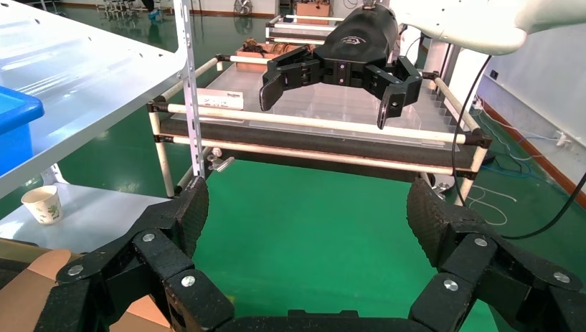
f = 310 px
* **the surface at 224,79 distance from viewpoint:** 142cm
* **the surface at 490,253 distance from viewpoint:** 10cm
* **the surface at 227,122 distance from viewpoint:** 111cm
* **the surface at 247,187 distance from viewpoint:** 77cm
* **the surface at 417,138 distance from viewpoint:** 105cm
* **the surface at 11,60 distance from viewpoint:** 54cm
